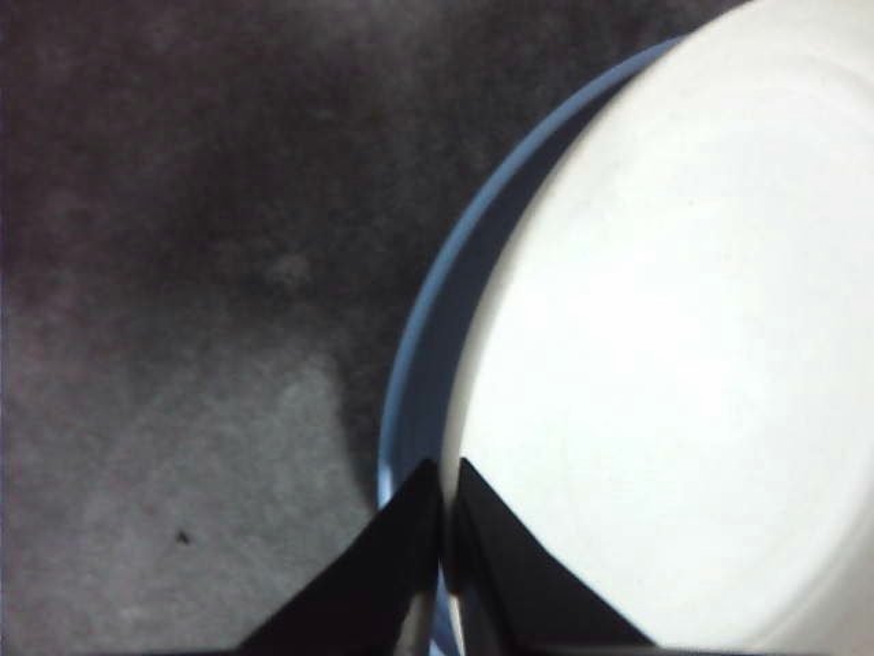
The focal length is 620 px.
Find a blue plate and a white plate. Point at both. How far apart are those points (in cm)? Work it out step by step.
Blue plate: at (429, 351), depth ≈ 16.3 cm
White plate: at (663, 395), depth ≈ 15.0 cm
Offset across the image ≈ 5.8 cm
Depth offset = 16.3 - 15.0 = 1.3 cm
Distance = √(offset across the image² + depth offset²) = √(5.8² + 1.3²) = 5.9 cm
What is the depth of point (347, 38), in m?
0.138
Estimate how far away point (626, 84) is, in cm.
16.3
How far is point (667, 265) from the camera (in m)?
0.141
